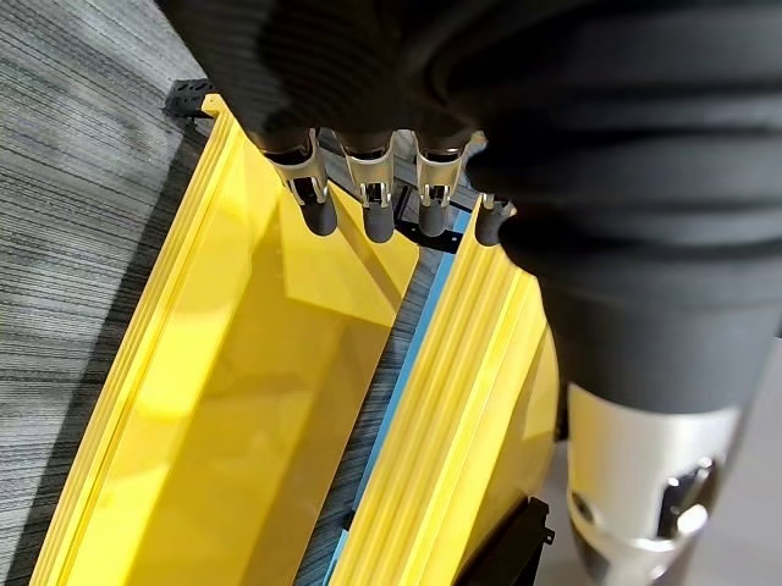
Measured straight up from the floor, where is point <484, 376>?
527 millimetres

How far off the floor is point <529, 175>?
581 millimetres

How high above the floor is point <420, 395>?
496 millimetres

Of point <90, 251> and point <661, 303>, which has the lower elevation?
Point <90, 251>

